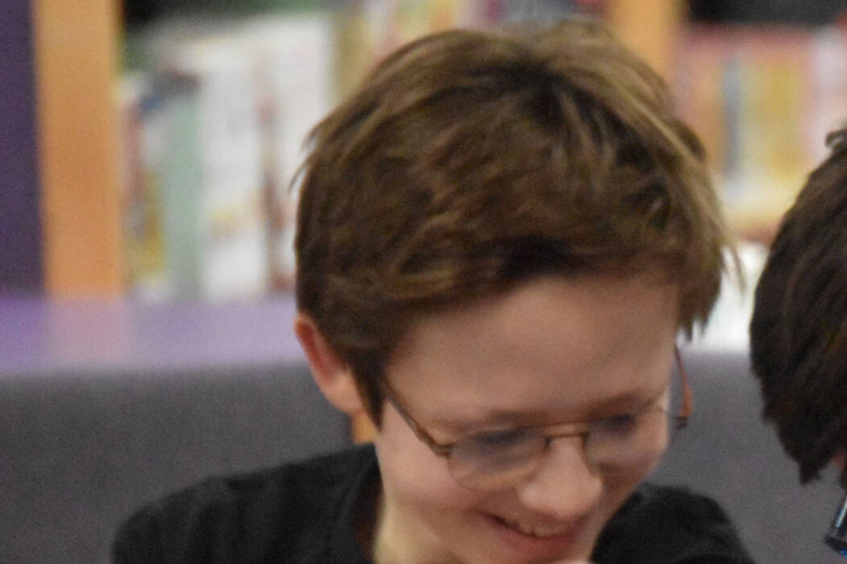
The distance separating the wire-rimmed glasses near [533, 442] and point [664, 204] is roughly 14cm.
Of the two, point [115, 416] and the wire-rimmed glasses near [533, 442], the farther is point [115, 416].
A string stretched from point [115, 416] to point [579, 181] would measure 56cm.
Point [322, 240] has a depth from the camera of 156cm.
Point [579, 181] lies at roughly 149cm from the camera.
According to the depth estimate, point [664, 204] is 152cm from the camera.
